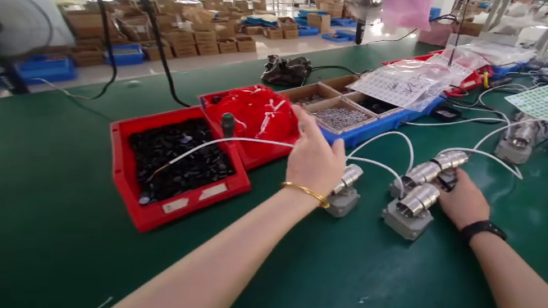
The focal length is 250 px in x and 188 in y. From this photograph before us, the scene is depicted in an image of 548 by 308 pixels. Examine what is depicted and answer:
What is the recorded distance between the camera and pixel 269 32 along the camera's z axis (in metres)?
4.340

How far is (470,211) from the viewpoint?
377 millimetres

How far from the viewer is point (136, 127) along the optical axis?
23.19 inches

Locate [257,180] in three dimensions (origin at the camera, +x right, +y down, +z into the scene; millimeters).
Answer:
(-27, 65, 568)

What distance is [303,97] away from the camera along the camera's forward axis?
28.99 inches

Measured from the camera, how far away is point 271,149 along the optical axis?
0.552 meters

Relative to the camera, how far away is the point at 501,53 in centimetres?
84.2

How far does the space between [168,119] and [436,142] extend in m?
0.725

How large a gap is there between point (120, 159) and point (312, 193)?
32.9 centimetres

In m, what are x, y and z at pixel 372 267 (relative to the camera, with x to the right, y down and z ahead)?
(0.153, 0.223, 0.433)

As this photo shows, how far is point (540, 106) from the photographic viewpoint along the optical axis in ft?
1.692

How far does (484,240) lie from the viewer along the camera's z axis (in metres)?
0.341

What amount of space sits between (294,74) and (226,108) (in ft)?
1.421

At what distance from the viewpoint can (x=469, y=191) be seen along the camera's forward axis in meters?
0.398

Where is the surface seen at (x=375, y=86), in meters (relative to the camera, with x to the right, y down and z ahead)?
(0.282, -0.246, 0.659)
